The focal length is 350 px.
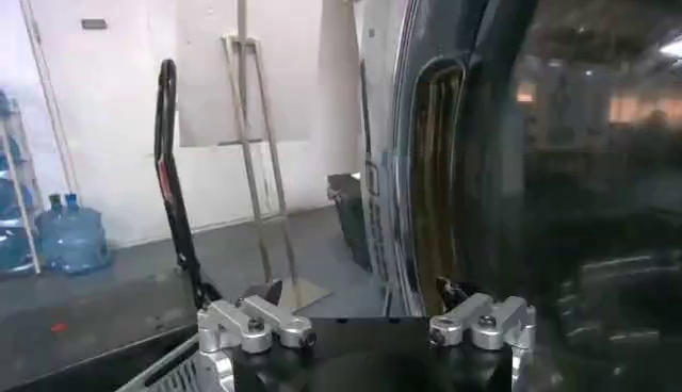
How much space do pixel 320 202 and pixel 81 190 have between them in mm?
1749

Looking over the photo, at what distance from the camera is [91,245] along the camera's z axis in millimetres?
2040

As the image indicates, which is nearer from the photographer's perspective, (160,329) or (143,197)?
(160,329)

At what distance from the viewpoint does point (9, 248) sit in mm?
1991

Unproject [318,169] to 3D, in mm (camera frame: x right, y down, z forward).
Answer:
(-219, -264, 2989)

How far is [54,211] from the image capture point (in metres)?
2.059

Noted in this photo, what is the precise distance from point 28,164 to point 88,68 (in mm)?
750

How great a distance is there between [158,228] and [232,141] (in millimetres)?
1726

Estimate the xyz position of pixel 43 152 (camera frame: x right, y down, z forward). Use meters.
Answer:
(-2.002, -0.319, 2.283)

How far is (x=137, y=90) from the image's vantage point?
251.5 centimetres

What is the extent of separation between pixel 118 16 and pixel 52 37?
0.432 metres

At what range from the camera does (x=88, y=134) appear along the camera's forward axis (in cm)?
239.5

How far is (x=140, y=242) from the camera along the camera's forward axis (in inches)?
101.49

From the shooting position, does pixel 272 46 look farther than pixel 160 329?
Yes

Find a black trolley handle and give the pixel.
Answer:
(171, 181)

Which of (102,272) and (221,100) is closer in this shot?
(221,100)

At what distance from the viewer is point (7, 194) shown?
200.8 centimetres

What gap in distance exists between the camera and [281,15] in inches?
51.67
